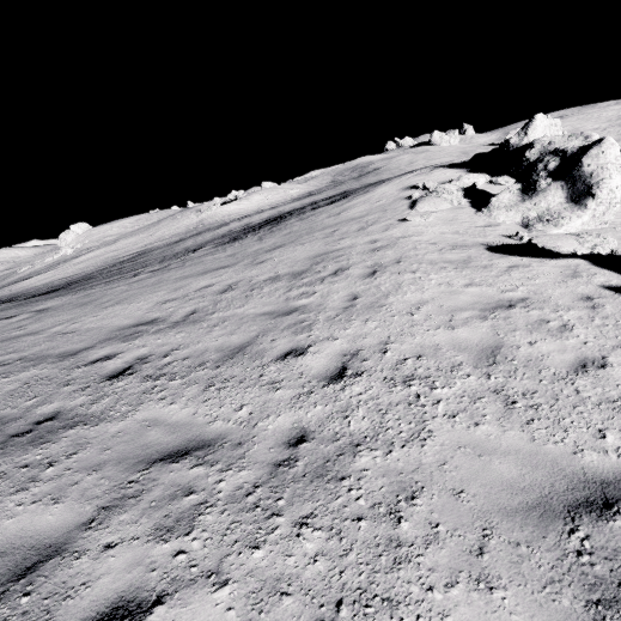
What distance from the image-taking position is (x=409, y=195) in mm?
16632

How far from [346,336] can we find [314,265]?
15.5ft

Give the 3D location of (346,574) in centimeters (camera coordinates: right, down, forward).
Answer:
(26, 198, 293)

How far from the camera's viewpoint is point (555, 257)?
9.16 m

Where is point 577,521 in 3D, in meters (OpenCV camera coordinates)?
(2.13, 1.68, 3.18)

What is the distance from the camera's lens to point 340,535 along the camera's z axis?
128 inches

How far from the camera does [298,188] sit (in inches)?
1992

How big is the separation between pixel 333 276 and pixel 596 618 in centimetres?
775

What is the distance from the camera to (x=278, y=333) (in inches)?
287

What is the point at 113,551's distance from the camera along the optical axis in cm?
334

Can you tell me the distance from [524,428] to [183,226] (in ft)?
144

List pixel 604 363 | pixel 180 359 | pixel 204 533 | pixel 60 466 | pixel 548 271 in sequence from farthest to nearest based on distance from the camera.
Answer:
1. pixel 548 271
2. pixel 180 359
3. pixel 604 363
4. pixel 60 466
5. pixel 204 533

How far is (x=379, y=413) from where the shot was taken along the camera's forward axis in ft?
15.6

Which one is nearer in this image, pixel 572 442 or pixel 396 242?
pixel 572 442

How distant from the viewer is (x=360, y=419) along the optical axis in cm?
472

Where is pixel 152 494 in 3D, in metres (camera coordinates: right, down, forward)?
(-1.64, 1.90, 3.95)

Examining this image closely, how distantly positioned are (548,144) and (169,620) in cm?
1859

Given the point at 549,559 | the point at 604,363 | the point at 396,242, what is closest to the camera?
the point at 549,559

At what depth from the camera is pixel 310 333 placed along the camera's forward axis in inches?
275

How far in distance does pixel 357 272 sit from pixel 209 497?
676cm

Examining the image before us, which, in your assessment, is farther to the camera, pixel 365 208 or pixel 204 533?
pixel 365 208

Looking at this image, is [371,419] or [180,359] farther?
[180,359]

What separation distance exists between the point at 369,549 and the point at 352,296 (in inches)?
221
